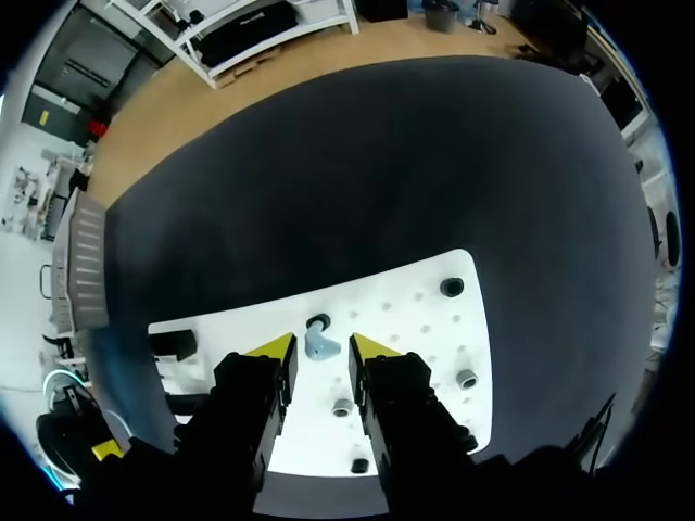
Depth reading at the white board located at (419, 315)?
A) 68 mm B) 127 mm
B)
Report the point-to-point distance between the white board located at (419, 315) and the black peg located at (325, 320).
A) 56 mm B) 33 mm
A)
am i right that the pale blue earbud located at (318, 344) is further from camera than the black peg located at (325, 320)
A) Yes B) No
B)
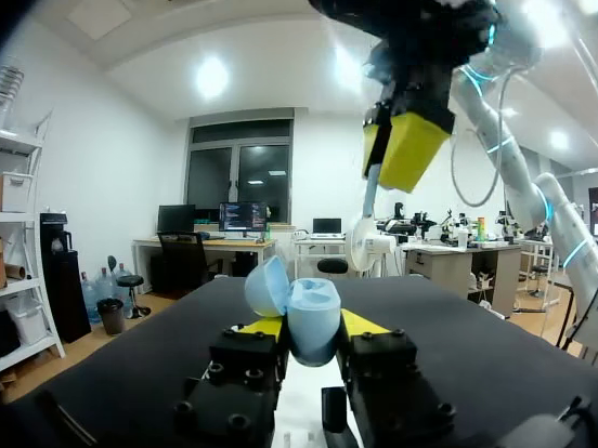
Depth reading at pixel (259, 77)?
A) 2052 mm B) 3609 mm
A)
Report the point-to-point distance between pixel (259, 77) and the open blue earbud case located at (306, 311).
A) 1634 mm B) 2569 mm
B)
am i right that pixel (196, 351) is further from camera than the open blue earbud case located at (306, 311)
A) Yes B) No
A)
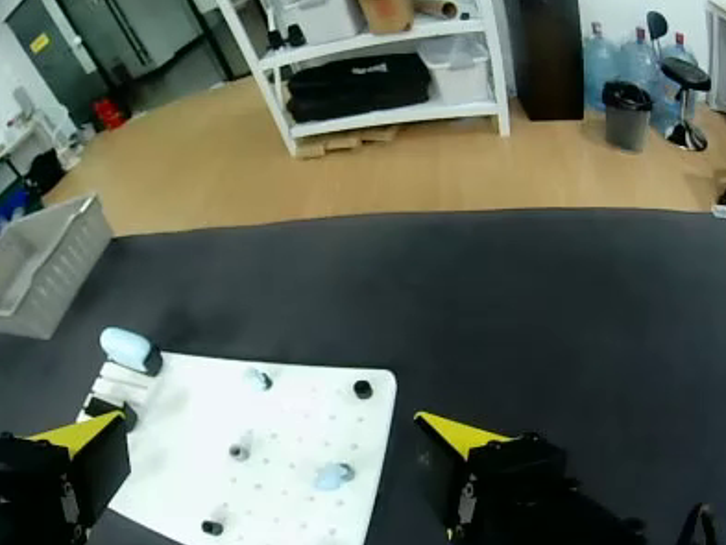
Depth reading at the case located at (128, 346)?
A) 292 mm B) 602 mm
A)
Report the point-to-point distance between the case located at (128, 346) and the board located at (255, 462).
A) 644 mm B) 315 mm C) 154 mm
C)
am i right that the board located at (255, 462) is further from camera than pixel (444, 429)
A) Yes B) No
A)
